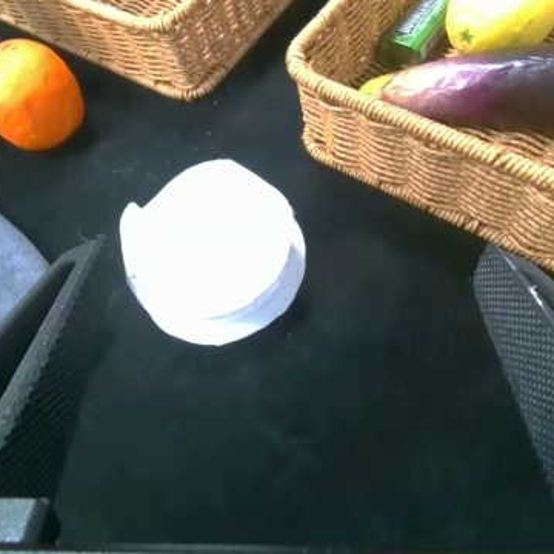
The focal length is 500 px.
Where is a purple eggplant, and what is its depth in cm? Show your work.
Pixel: (548, 86)
Endpoints: (521, 48), (521, 130)
Size in the image = 130 - 48 = 82 px
Actual size ≈ 4.2 cm
Depth = focal length * actual size / size in the image = 500 * 4.2 / 82 = 25.6 cm
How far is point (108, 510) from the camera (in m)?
0.259
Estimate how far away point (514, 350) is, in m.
0.100
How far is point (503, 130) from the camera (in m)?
0.288
